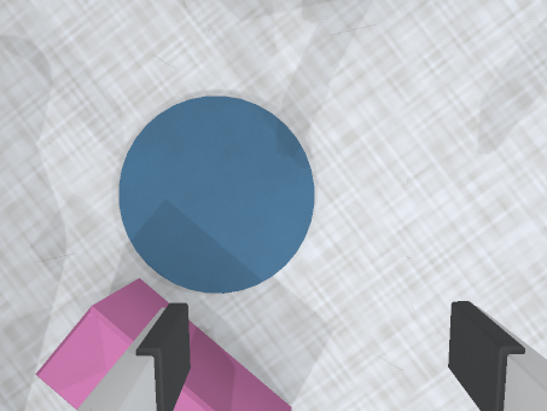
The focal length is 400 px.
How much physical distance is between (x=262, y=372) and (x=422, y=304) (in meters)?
0.08

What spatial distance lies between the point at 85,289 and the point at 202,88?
0.360 feet

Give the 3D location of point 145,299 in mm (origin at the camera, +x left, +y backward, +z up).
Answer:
(56, -177, -41)

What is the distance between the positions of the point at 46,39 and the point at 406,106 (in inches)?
6.71

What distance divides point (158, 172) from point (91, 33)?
0.07 m

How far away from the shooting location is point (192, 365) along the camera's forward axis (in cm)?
16.0

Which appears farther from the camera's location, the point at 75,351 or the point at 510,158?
the point at 510,158

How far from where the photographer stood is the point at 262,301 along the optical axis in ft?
0.62

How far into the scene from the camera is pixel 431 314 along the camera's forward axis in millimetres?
184

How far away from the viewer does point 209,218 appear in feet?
0.60

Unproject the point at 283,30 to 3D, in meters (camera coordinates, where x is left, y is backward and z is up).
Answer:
(-0.004, -0.182, 0.080)

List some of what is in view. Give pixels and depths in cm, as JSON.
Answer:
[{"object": "coaster", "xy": [216, 195], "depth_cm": 18.3}, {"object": "block", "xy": [208, 382], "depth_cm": 15.8}]

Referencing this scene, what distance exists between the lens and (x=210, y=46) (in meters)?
0.18

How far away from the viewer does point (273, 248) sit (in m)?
0.18

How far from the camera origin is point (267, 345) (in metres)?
0.19

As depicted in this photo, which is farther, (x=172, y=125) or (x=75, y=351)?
(x=172, y=125)

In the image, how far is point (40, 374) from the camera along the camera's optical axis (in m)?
0.15
